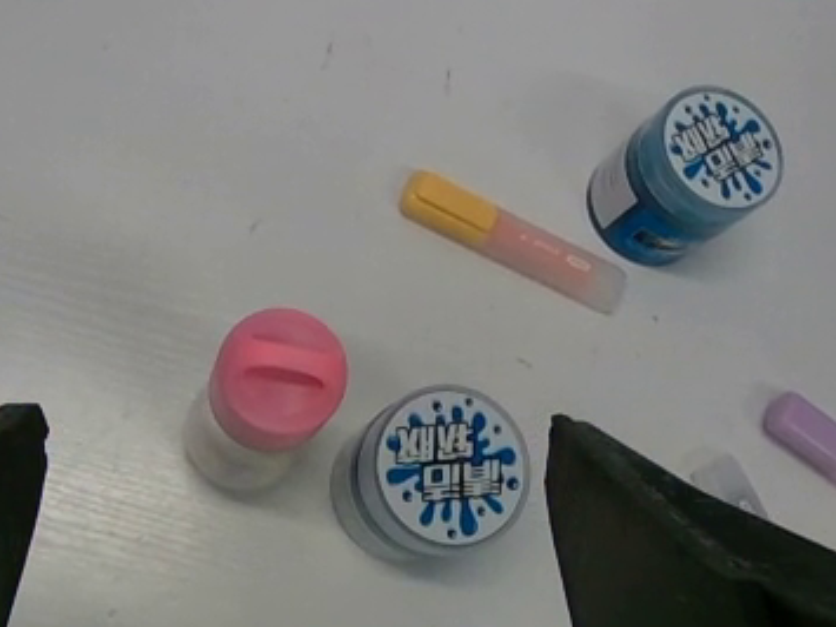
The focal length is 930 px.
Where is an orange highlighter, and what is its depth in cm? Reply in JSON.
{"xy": [434, 203], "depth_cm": 43.9}
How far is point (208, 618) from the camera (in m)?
0.380
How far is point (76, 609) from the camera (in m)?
0.370
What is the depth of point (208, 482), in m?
0.395
